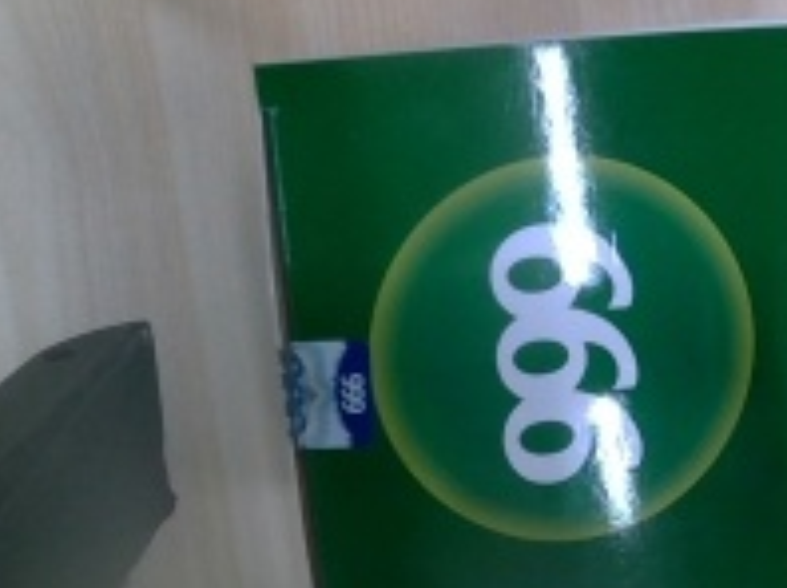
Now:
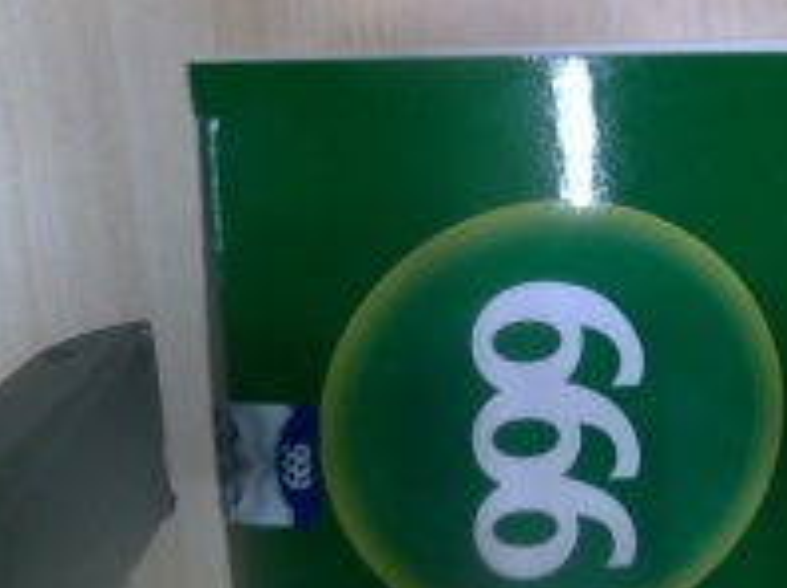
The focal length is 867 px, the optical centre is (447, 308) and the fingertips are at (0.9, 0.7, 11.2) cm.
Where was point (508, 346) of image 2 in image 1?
[520, 279]
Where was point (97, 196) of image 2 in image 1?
[150, 229]
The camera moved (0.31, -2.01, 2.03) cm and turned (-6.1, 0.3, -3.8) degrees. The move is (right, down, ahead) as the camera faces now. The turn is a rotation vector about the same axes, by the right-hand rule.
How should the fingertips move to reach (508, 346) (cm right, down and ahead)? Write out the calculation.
Match in image 1: (520, 279)
Lens distortion: small
Corrected for the turn = (520, 279) rotated by (6.1, -0.3, 3.8) degrees = (521, 191)
Parallax in y = 191 - 346 = -155 px
Pixels from centre = 191 - 308 = -117 px
Depth = (focal length · move down - pixels from centre · move ahead) / parallax = (867 · (-2.01) - (-117) · 2.03) / (-155) = (-1742.67 - (-237.51)) / (-155) = -1505.16 / (-155) = 9.7 cm
Right of the camera = (x - centre x) · depth / focal length = (508 - 447) · 9.7 / 867 = 0.7 cm
Down from the camera = (y - centre y) · depth / focal length = (346 - 308) · 9.7 / 867 = 0.4 cm
From the fingertips = (right, down, depth) - fingertips = (0.7, 0.4, 9.7) - (0.9, 0.7, 11.2) = (-0.2, -0.3, -1.5) cm
Between the fingers? yes
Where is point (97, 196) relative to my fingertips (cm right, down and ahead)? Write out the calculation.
Match in image 1: (150, 229)
Lens distortion: small
Corrected for the turn = (150, 229) rotated by (6.1, -0.3, 3.8) degrees = (149, 114)
Parallax in y = 114 - 196 = -82 px
Pixels from centre = 114 - 308 = -194 px
Depth = (focal length · move down - pixels from centre · move ahead) / parallax = (867 · (-2.01) - (-194) · 2.03) / (-82) = (-1742.67 - (-393.82)) / (-82) = -1348.85 / (-82) = 16.4 cm
Right of the camera = (x - centre x) · depth / focal length = (97 - 447) · 16.4 / 867 = -6.6 cm
Down from the camera = (y - centre y) · depth / focal length = (196 - 308) · 16.4 / 867 = -2.1 cm
From the fingertips = (right, down, depth) - fingertips = (-6.6, -2.1, 16.4) - (0.9, 0.7, 11.2) = (-7.5, -2.8, 5.2) cm
Between the fingers? no
